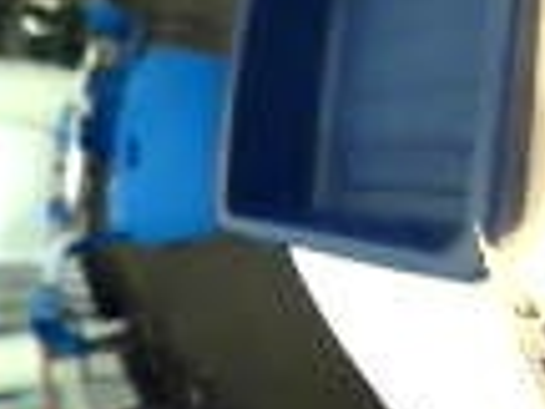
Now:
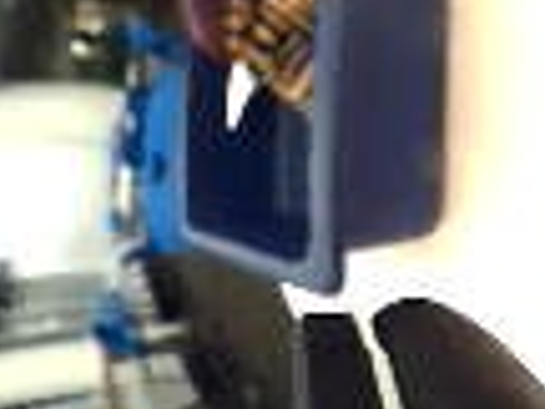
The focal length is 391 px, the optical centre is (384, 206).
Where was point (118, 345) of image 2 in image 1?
[57, 342]
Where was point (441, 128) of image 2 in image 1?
[529, 138]
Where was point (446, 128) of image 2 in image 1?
[529, 139]
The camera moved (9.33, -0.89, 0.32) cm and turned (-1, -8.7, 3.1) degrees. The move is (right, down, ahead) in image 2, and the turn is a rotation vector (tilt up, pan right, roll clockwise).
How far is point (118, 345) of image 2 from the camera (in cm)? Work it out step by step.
In image 1: (57, 342)
Lens distortion: too large to triangulate
Estimated depth ≈ 248.4 cm
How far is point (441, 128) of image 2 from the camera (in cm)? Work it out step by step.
In image 1: (529, 138)
Lens distortion: too large to triangulate
Estimated depth ≈ 22.2 cm
